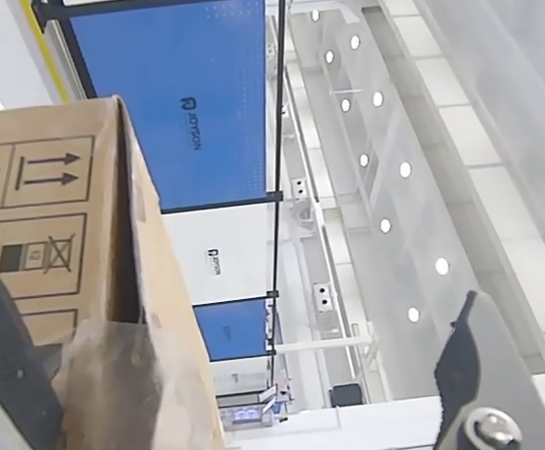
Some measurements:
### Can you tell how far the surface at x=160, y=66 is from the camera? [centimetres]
Depth: 245 cm.

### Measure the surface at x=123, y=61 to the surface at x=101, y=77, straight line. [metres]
My estimate is 0.16 m.

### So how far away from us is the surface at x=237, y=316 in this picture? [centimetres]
It's 464 cm away.

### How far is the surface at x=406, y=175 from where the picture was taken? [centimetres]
About 866 cm from the camera.

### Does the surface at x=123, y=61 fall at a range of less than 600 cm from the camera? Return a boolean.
true

